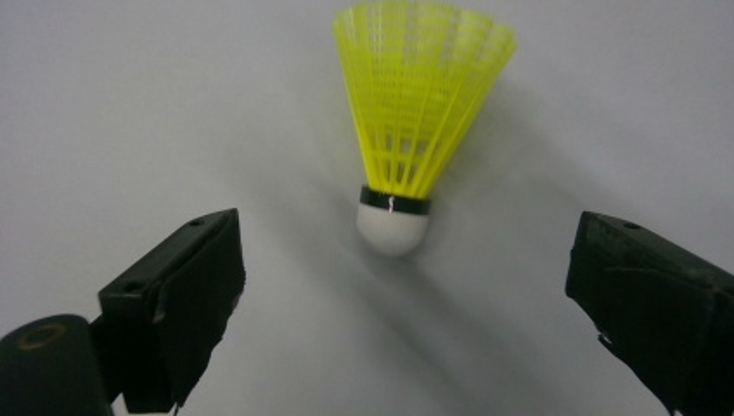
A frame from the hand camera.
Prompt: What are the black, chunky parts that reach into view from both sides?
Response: They are the fingers of a gripper.

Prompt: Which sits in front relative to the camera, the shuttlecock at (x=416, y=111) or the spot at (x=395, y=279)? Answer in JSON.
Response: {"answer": "shuttlecock at (x=416, y=111)"}

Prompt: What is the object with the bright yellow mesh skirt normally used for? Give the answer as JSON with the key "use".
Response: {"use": "playing badminton"}

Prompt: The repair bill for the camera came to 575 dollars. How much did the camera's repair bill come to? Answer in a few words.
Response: 575 dollars

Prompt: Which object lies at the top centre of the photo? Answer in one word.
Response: Shuttlecock

